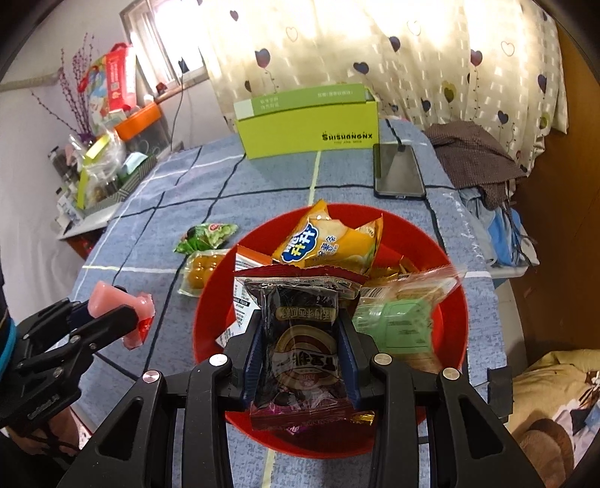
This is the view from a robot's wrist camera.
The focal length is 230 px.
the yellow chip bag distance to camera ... 7in
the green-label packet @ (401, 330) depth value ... 5in
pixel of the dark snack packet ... (304, 338)
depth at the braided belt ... no braided belt in view
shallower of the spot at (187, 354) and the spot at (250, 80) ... the spot at (187, 354)
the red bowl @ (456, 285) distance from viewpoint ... 4in
